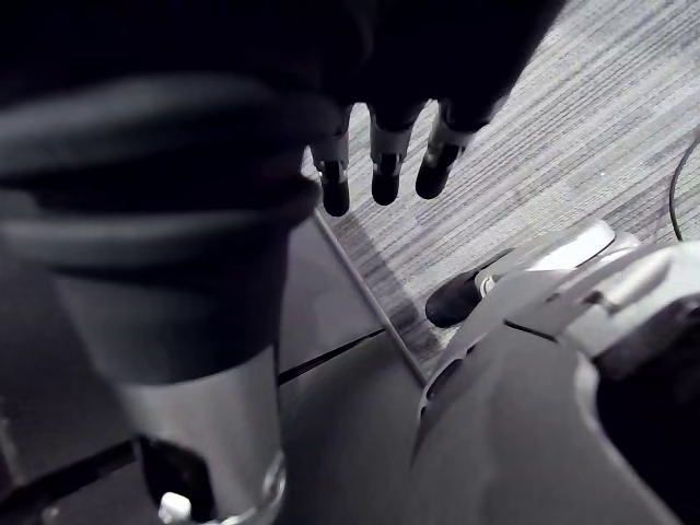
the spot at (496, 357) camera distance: 6.0 inches
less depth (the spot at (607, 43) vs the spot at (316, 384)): the spot at (316, 384)
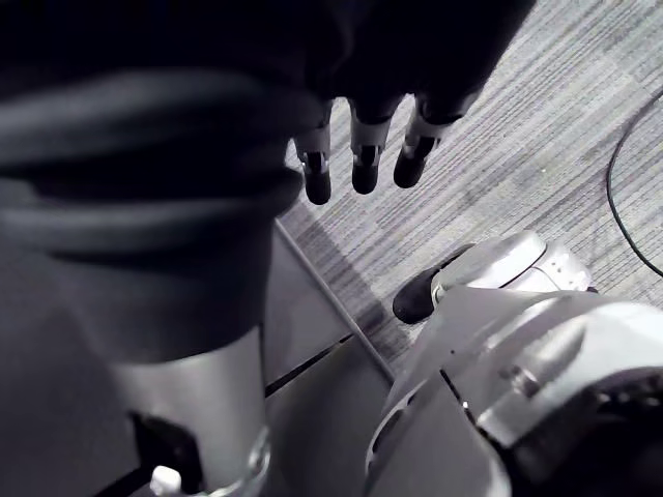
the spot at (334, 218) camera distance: 25.7 inches
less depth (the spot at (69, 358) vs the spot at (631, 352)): the spot at (631, 352)
